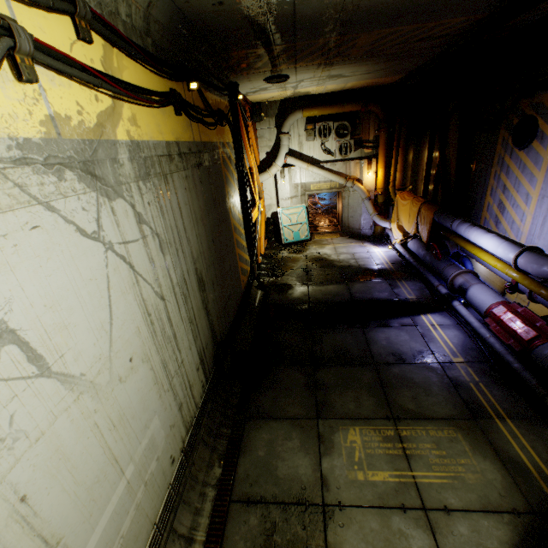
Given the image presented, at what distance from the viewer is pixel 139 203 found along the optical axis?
11.7ft

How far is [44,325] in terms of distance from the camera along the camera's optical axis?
219 centimetres

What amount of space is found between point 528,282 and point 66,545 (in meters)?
8.70

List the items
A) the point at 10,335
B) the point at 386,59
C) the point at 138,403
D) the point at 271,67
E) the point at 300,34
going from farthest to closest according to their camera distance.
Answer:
the point at 386,59, the point at 271,67, the point at 300,34, the point at 138,403, the point at 10,335

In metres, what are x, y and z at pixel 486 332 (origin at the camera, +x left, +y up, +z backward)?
(-5.41, -1.49, -6.96)

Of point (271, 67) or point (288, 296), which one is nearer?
point (271, 67)

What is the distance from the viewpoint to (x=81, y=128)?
2.68m

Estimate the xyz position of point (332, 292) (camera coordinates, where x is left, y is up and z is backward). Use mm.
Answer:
(-2182, -685, -10195)

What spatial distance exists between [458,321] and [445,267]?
2414 millimetres

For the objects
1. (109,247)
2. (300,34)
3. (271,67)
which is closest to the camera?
(109,247)

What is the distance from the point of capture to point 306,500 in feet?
14.3

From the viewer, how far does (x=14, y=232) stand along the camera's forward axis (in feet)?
6.55

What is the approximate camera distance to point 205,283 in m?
5.69

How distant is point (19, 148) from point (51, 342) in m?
1.52

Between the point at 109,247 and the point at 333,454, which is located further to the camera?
the point at 333,454

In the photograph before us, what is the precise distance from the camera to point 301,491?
4.46m

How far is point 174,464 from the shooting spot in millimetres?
4051

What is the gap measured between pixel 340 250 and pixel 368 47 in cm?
838

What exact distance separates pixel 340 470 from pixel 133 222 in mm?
5108

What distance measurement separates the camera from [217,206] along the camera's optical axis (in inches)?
267

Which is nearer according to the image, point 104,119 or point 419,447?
point 104,119

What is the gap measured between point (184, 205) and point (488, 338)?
773 centimetres

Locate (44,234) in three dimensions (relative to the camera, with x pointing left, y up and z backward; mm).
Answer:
(1868, 325, -2234)
